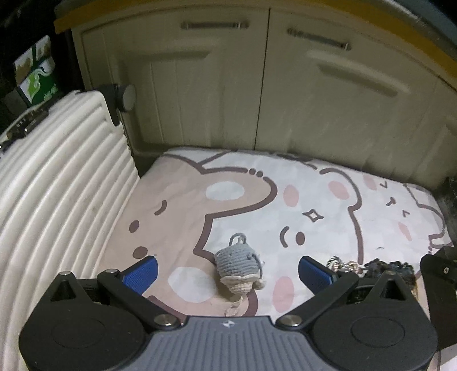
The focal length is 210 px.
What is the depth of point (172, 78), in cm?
32.3
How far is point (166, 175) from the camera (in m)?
0.388
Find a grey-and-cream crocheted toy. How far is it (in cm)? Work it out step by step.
Position in the image: (240, 265)
Edge pixels: (219, 277), (262, 268)
Apparent span = sqrt((262 - 219)^2 + (277 - 268)^2) = 44 px
True span: about 5.1 cm
Distance = focal length * true span / apparent span = 210 * 5.1 / 44 = 24.3 cm
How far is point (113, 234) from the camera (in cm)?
31.3
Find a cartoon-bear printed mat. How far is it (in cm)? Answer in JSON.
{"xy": [243, 199], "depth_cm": 35.1}
